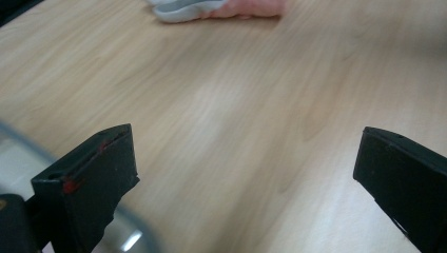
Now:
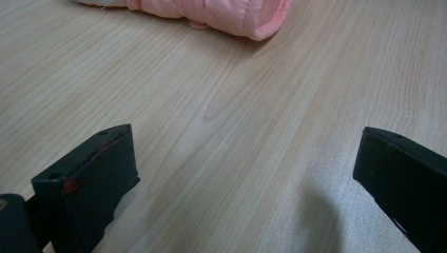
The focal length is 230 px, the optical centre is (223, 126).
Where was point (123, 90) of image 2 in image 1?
[223, 166]
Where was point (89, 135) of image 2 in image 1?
[209, 201]
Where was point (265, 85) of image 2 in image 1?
[316, 163]
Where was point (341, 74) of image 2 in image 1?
hidden
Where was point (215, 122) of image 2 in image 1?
[287, 192]
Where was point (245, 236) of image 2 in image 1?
out of view
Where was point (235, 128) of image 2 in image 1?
[300, 196]
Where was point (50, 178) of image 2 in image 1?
on the gripper
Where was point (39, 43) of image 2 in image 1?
[154, 126]
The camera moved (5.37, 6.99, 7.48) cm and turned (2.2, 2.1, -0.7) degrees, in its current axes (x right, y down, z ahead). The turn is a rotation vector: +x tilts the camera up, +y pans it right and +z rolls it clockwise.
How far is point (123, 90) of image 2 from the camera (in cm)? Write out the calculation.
Match in image 1: (223, 166)
Lens distortion: small
With the camera's turn undone = (223, 166) rotated by (-2.2, -2.1, 0.7) degrees = (214, 175)
Shift in x = 214 − 123 = 91 px
Pixels from centre = 214 − 223 = -9 px
Depth = (focal length × move right − pixels from centre × move ahead) / shift = (230 × 5.37 − (-9) × 7.48) / 91 = (1235.1 − (-67.32)) / 91 = 1302.42 / 91 = 14.3 cm
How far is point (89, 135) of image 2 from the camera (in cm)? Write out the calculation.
Match in image 1: (209, 201)
Lens distortion: small
With the camera's turn undone = (209, 201) rotated by (-2.2, -2.1, 0.7) degrees = (199, 211)
Shift in x = 199 − 89 = 110 px
Pixels from centre = 199 − 223 = -24 px
Depth = (focal length × move right − pixels from centre × move ahead) / shift = (230 × 5.37 − (-24) × 7.48) / 110 = (1235.1 − (-179.52)) / 110 = 1414.62 / 110 = 12.9 cm
